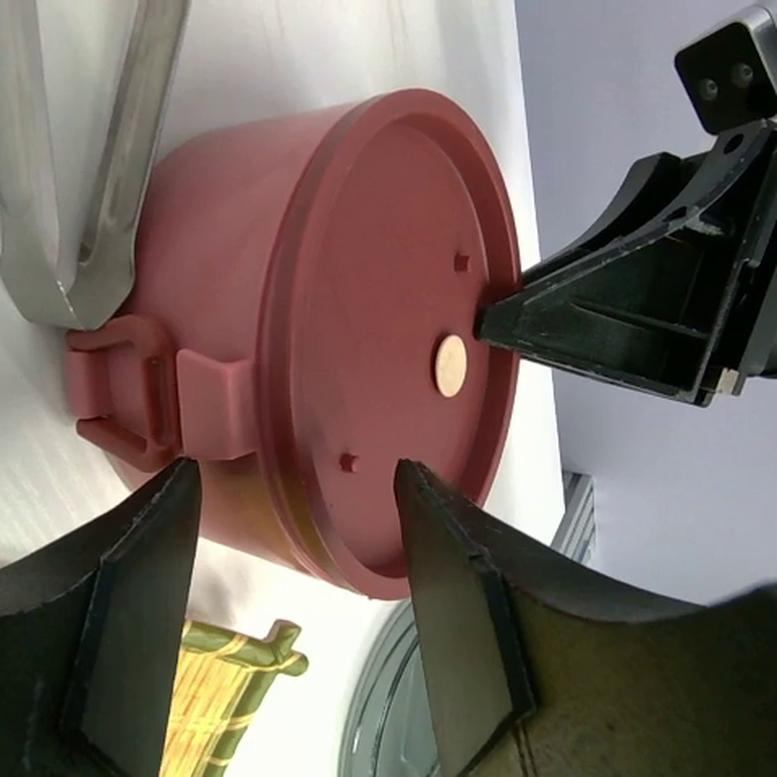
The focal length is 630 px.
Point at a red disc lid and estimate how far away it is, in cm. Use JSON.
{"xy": [377, 376], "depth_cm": 17.8}
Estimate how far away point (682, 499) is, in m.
0.609
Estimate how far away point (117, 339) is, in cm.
15.0
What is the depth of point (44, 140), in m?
0.150
